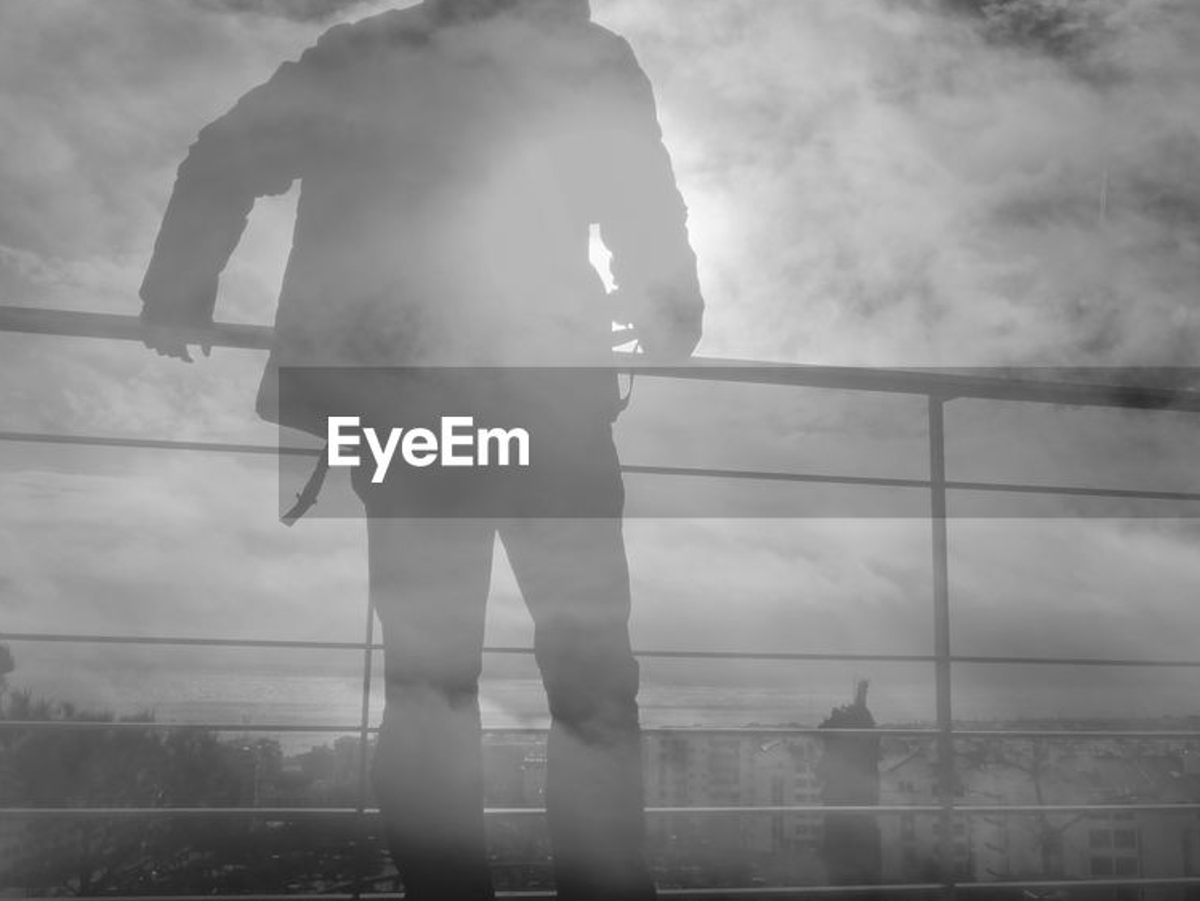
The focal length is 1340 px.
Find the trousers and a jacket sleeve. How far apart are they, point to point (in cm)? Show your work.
Trousers: pixel (447, 694), depth ≈ 203.9 cm
Jacket sleeve: pixel (638, 209), depth ≈ 216.7 cm
Offset in the image plane ≈ 81.8 cm
Depth offset = 216.7 - 203.9 = 12.8 cm
Total distance = √(offset in the image plane² + depth offset²) = √(81.8² + 12.8²) = 82.8 cm
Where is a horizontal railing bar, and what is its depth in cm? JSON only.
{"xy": [15, 435], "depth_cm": 244.9}
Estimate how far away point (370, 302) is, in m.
2.08
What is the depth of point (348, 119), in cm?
211.8
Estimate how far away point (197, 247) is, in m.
2.14
